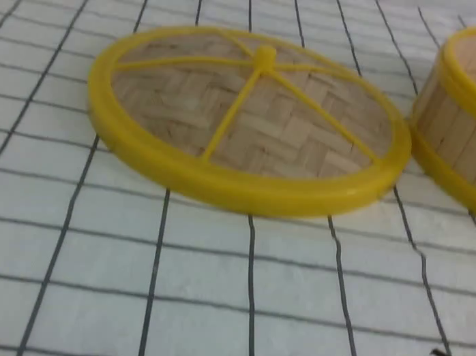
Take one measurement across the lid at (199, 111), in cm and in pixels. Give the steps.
Physical size ≈ 20.9 cm
Edge pixels: (88, 86), (407, 160)
Size in pixels = √((407 - 88)² + (160 - 86)²) = 327 px
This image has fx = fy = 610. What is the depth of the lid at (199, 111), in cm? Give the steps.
Depth = focal length × physical size / size in pixels = 610 × 20.9 / 327 = 39.0 cm
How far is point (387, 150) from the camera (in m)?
0.397
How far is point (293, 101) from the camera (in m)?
0.391
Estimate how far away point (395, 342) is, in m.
0.291
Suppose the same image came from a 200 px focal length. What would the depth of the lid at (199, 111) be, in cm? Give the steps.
Depth = focal length × physical size / size in pixels = 200 × 20.9 / 327 = 12.8 cm
